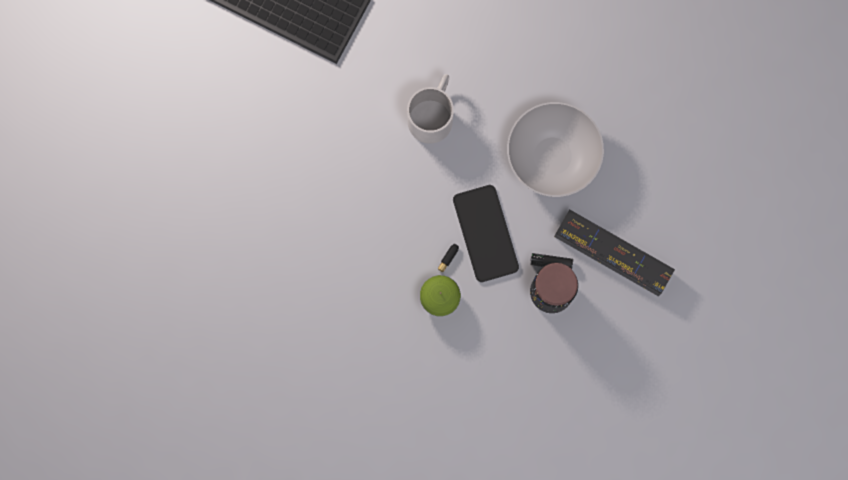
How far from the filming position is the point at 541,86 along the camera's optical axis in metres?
2.766

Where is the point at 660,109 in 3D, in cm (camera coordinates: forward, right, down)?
(276.0, 40.4, -22.3)

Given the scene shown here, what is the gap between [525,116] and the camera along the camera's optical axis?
2.707 metres

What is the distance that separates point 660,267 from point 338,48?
0.659 metres

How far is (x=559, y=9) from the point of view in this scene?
278.7 cm

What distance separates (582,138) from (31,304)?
966mm

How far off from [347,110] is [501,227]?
1.086ft

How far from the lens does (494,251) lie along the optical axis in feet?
8.897

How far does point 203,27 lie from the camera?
9.120 ft

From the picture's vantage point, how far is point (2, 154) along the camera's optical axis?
9.000 ft

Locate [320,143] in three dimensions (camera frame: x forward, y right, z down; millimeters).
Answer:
(2748, -176, -164)

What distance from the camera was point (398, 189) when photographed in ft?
8.978

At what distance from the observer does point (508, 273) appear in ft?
8.879

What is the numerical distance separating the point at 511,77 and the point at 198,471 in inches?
33.35
